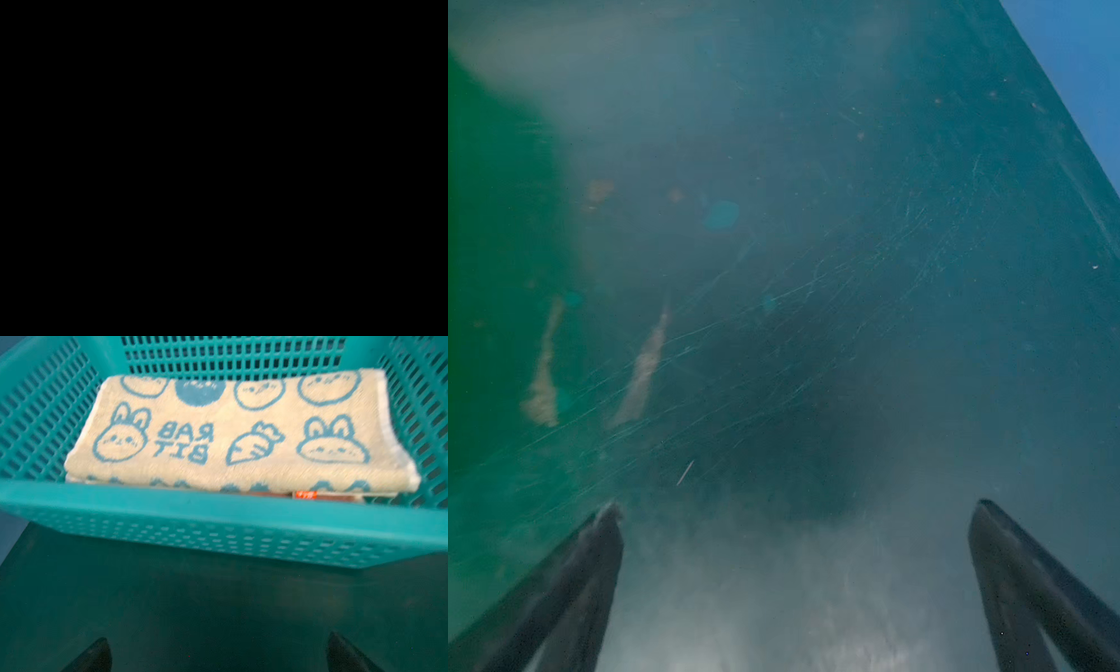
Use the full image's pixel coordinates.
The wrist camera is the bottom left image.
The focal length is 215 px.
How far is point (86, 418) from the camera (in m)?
0.253
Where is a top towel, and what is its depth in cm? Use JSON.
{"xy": [239, 432], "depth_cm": 18.7}
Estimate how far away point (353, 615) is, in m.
0.145
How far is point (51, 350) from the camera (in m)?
0.214
